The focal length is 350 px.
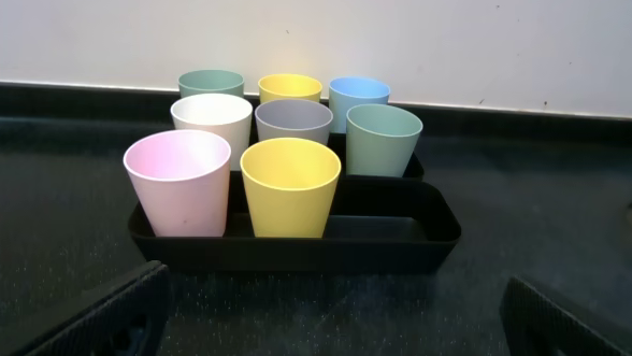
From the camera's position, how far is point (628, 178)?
46.1cm

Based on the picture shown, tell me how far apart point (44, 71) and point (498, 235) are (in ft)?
1.874

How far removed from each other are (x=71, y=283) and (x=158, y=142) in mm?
123

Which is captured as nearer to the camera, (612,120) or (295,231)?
(295,231)

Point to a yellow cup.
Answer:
(290, 186)

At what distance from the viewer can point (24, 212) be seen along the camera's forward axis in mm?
319

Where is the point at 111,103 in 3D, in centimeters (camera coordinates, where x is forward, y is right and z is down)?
(46.2, -27.1, -9.8)

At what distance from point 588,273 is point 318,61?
366 millimetres

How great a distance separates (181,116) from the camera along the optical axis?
13.03 inches

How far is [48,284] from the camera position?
10.05 inches

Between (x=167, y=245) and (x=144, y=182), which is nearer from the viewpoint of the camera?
(x=144, y=182)

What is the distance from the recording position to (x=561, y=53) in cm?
46.3

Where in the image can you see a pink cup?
(180, 182)

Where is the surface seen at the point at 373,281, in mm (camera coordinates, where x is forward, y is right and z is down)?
(280, 47, 83)

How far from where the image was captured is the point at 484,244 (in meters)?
0.326

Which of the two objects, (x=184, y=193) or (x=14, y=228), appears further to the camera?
(x=14, y=228)

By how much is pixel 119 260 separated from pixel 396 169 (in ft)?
0.828

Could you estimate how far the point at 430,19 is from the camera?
0.430 m

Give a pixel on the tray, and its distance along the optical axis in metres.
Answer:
[390, 230], 0.331 metres

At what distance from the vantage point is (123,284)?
0.269 feet
